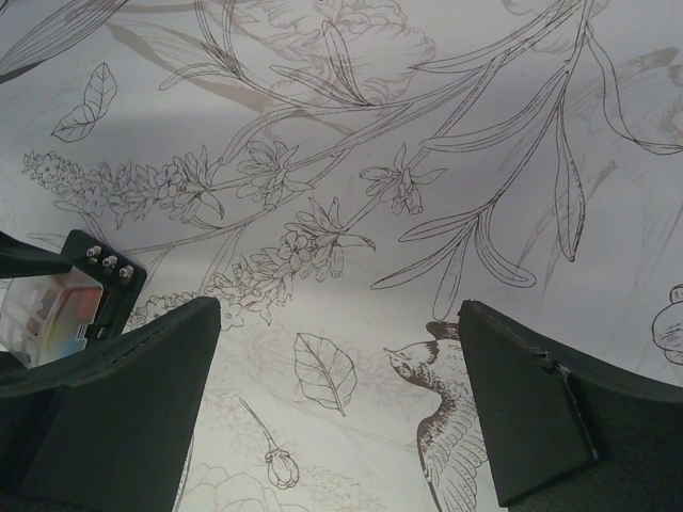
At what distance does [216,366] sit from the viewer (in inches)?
9.81

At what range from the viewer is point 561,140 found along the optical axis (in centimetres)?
20.6

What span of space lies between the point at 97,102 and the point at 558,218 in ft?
1.015

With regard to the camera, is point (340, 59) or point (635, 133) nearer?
point (635, 133)

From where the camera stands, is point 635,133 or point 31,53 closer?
point 635,133

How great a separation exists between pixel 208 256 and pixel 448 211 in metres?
0.145

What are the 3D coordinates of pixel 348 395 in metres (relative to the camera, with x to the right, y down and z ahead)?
(0.002, 0.073, 0.225)

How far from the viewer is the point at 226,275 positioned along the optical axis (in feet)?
0.829

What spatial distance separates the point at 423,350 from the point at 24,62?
0.367m

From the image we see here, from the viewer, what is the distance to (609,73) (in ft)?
0.664

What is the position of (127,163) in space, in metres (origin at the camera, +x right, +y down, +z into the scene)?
(-0.148, -0.064, 0.283)

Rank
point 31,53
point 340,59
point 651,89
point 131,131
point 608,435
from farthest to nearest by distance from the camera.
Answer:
point 31,53 → point 131,131 → point 340,59 → point 651,89 → point 608,435

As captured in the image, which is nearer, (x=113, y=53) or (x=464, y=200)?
(x=464, y=200)

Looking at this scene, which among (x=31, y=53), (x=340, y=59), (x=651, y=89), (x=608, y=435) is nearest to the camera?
(x=608, y=435)

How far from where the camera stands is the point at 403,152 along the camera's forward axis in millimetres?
228

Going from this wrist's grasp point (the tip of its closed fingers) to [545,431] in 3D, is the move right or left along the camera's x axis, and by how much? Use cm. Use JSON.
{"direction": "right", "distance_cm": 4.8}

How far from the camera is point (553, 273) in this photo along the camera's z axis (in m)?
0.201

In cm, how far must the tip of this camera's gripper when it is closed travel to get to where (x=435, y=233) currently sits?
9.4

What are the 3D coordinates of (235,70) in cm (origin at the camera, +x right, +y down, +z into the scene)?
(-7.0, -11.9, 26.5)

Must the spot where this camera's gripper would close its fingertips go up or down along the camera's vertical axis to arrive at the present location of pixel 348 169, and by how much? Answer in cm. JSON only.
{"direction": "up", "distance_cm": 6.8}

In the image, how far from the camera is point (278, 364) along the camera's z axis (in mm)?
238

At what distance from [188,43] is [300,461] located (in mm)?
272

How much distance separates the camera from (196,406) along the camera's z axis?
0.419 feet

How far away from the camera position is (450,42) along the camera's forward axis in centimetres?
22.7

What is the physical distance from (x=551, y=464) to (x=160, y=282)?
0.797 ft

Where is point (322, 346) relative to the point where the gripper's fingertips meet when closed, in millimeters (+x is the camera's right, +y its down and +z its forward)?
(-6, 30, 82)

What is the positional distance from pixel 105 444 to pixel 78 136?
291 millimetres
